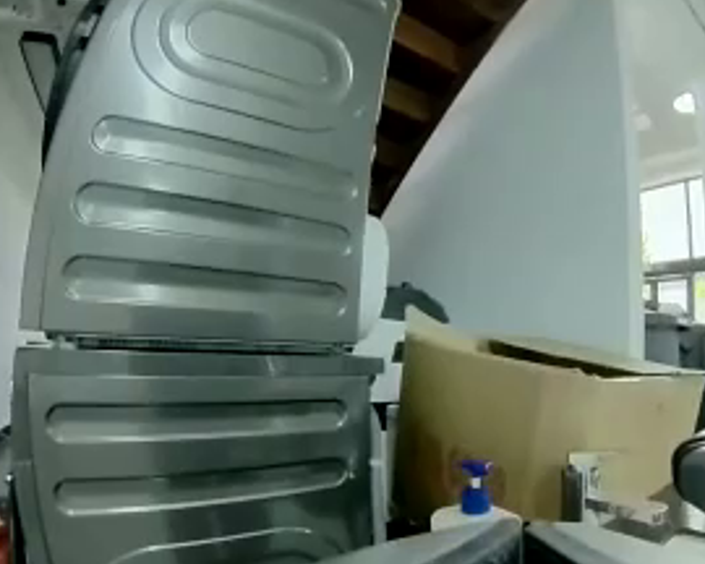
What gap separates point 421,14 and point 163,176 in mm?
1440

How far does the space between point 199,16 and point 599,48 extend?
1.265m

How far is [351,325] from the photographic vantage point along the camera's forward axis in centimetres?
63.2

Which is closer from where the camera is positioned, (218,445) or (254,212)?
(218,445)

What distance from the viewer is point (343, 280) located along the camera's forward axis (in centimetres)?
63.6

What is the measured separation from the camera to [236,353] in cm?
57.0

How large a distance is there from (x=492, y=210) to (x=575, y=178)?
1.298 feet

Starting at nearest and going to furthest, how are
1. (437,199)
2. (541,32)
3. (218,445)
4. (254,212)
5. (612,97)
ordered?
(218,445)
(254,212)
(612,97)
(541,32)
(437,199)

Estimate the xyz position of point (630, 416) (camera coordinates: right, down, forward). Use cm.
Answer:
(44.1, 22.1, 50.5)

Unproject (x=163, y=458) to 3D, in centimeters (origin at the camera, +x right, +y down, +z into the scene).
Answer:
(-25.8, 21.5, 50.2)

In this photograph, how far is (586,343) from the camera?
40.20 inches

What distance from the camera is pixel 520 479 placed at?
0.546 metres

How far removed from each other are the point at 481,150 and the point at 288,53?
1190 millimetres

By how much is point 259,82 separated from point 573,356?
851mm

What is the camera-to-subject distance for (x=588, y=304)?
3.379 ft

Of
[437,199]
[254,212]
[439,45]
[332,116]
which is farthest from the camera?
[437,199]

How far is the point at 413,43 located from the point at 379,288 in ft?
4.231

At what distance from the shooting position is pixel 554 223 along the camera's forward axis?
3.926 ft

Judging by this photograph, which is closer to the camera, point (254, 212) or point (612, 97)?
point (254, 212)

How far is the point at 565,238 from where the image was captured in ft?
3.757

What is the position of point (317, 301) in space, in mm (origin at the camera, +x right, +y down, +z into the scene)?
(-53, 29, 614)

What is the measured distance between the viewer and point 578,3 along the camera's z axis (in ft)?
4.047

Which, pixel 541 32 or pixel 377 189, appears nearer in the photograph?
pixel 541 32
